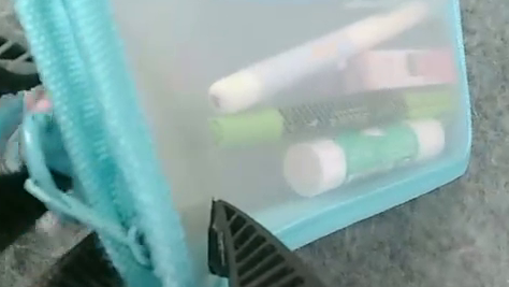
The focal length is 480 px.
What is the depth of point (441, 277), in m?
0.217
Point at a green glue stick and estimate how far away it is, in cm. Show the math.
Pixel: (318, 166)
Endpoints: (359, 131), (368, 173)
Apparent span = √((368 − 359)² + (173 − 131)²) = 43 px
Actual span ≈ 1.8 cm
Distance = focal length × actual span / apparent span = 480 × 1.8 / 43 = 20.1 cm
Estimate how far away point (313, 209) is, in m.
0.197
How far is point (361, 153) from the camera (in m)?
0.205
